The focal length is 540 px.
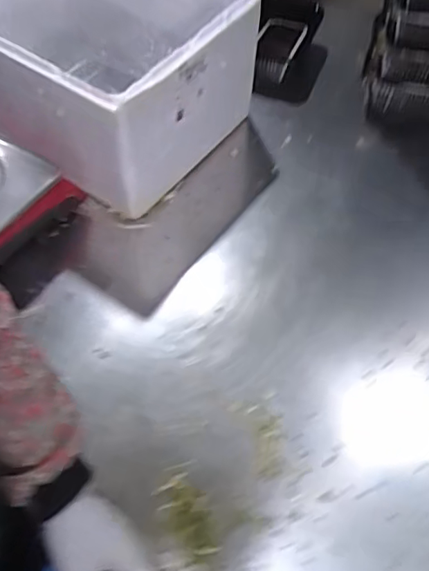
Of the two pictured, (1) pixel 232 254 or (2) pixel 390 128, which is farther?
(2) pixel 390 128

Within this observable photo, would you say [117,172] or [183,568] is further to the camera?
[117,172]

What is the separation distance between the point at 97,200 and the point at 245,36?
324 mm

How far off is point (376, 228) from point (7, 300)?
1.929ft

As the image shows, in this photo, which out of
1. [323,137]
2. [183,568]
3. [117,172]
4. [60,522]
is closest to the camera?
[60,522]

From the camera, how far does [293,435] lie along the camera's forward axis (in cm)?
66.0

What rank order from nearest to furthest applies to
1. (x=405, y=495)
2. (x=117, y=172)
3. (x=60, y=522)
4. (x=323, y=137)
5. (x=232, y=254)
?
(x=60, y=522) < (x=405, y=495) < (x=117, y=172) < (x=232, y=254) < (x=323, y=137)

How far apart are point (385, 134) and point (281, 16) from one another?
33.3 cm

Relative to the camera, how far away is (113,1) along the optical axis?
34.95 inches

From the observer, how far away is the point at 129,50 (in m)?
0.890

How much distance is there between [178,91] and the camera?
0.720m

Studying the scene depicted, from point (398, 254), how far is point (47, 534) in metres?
0.618

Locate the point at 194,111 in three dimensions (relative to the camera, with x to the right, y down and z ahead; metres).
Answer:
(-0.029, -0.254, 0.783)

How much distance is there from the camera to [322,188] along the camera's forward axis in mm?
895

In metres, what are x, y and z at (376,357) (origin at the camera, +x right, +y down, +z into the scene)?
(0.216, 0.096, 0.729)

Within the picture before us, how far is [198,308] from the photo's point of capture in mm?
749

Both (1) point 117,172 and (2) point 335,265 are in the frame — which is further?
(2) point 335,265

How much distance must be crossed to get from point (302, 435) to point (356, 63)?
0.809 meters

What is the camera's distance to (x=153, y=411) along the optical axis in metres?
0.673

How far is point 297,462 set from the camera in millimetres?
646

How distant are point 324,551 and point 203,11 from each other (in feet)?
2.471

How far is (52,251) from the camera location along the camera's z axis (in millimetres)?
773

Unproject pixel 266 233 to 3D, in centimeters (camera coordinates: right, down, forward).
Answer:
(8.0, -8.1, 84.7)
